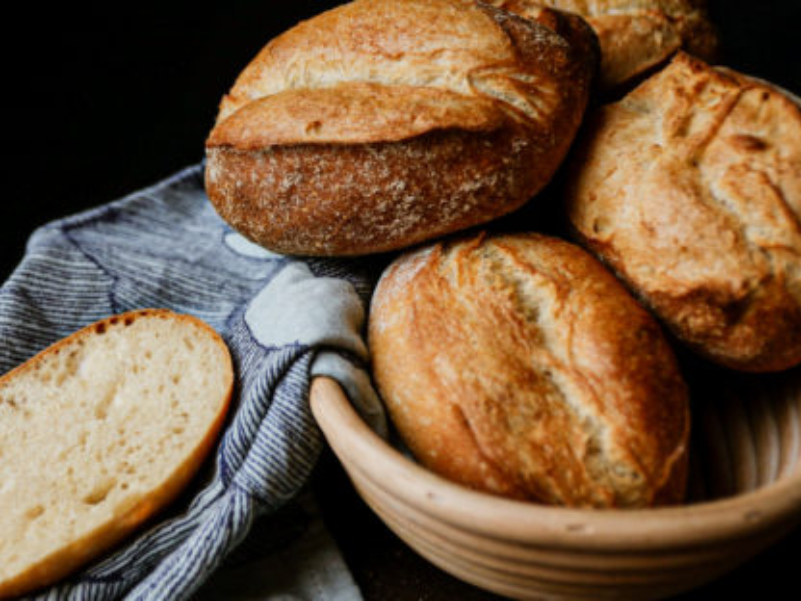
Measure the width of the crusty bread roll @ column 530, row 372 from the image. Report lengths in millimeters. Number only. 84
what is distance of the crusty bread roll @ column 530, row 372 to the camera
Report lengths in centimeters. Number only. 32.0
